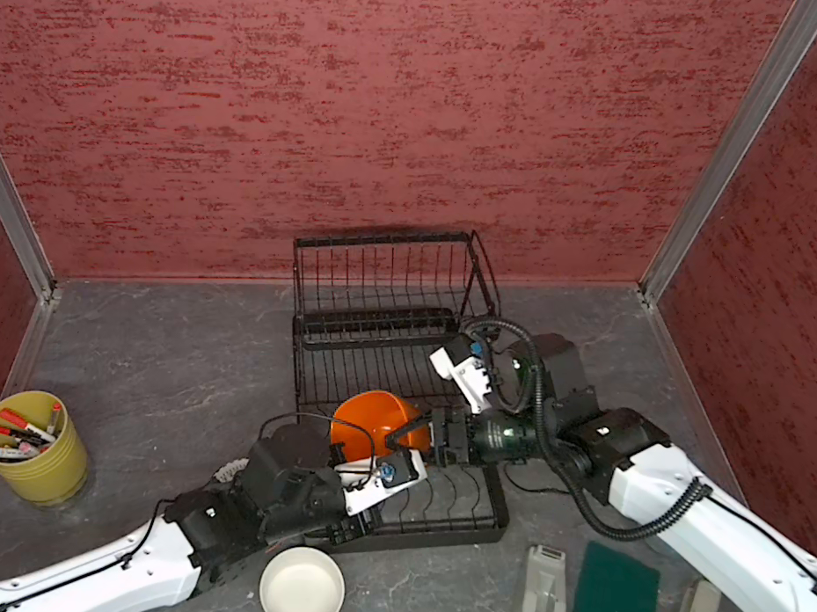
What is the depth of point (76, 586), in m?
0.481
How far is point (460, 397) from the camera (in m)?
0.711
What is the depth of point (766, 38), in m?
0.915
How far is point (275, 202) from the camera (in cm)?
112.2
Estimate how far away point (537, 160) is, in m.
1.059
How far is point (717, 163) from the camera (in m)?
1.043
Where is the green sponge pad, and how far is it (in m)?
(614, 609), 0.852 m
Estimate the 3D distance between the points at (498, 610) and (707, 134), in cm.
81.9
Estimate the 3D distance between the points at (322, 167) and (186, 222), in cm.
27.5
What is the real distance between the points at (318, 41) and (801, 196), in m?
0.719
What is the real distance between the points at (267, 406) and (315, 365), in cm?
10.7
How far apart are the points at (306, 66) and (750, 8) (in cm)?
61.9
